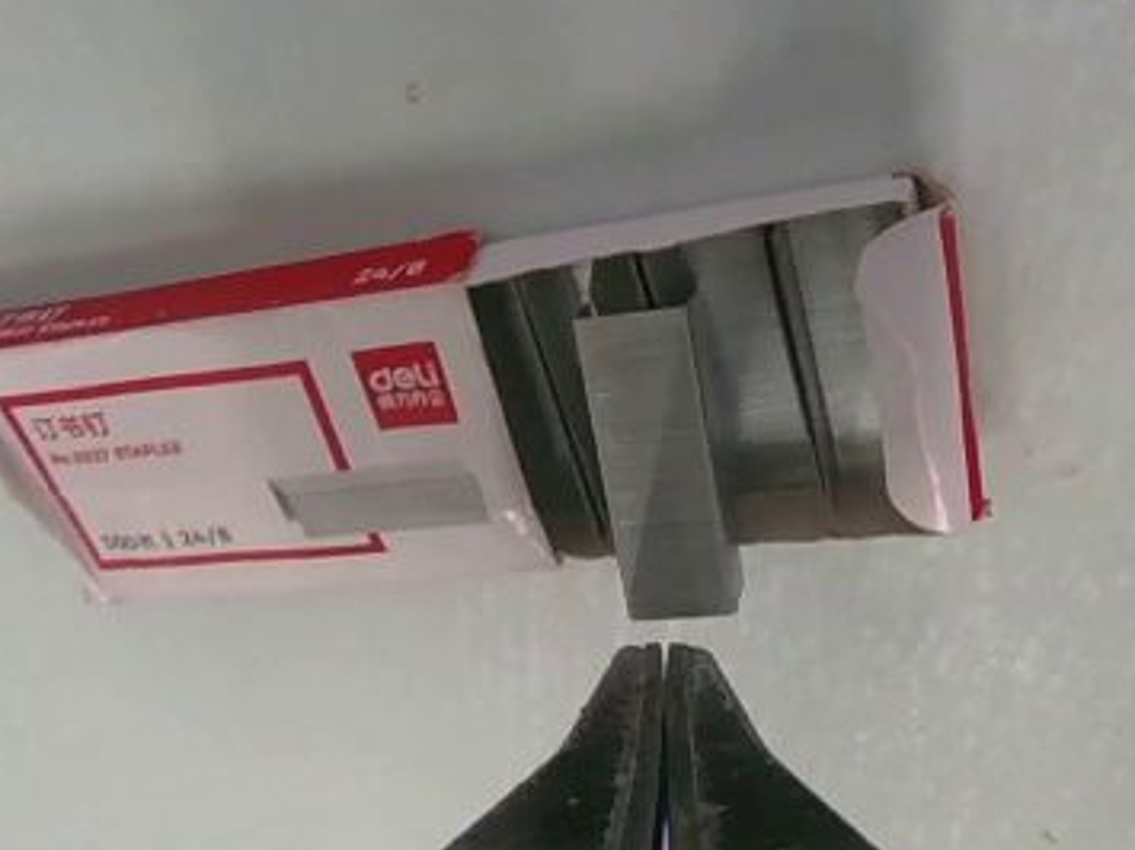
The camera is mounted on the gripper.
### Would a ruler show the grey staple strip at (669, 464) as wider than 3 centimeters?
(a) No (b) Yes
(a)

